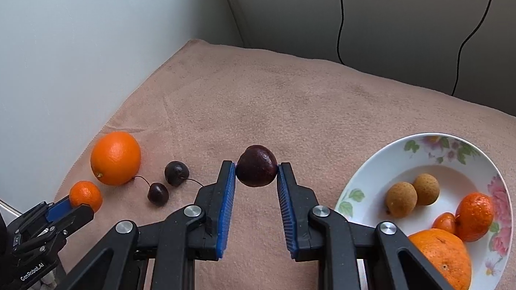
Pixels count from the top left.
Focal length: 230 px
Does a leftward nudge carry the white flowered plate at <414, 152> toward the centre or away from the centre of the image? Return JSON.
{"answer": "toward the centre"}

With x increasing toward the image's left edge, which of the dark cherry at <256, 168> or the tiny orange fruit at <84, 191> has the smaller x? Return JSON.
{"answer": "the dark cherry"}

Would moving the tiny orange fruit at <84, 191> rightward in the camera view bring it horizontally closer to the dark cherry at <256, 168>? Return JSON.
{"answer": "yes"}

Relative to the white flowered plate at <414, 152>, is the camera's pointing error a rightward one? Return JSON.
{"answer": "no"}

